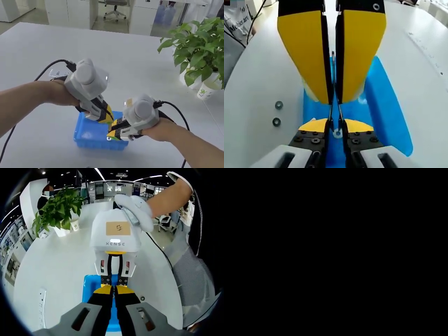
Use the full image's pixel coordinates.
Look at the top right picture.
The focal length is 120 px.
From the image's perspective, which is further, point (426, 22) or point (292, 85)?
point (426, 22)

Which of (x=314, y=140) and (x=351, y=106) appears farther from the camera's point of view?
(x=351, y=106)

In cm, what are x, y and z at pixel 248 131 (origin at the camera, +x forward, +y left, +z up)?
(15.2, 15.6, -9.2)

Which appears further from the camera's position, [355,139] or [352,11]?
[355,139]

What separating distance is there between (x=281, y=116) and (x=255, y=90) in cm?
8.8

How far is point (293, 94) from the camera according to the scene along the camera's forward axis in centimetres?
20.2

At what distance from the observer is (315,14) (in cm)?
4.3

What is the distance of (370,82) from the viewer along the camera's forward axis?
8.21 inches

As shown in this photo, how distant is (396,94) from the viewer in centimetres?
20.4

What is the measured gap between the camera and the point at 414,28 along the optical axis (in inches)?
15.02

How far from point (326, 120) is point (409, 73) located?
23.2cm

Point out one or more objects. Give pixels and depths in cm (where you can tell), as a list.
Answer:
- tabletop [446, 114]
- thin tweezers [333, 69]
- blue container [387, 105]: 15.8 cm

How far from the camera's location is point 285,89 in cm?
20.9

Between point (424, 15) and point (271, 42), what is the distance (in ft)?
3.228

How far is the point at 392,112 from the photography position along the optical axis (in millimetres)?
146

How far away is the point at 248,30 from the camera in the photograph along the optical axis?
621mm

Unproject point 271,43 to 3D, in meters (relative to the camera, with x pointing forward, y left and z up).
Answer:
(0.296, 0.197, 0.116)

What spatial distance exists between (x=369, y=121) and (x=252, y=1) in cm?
352.7
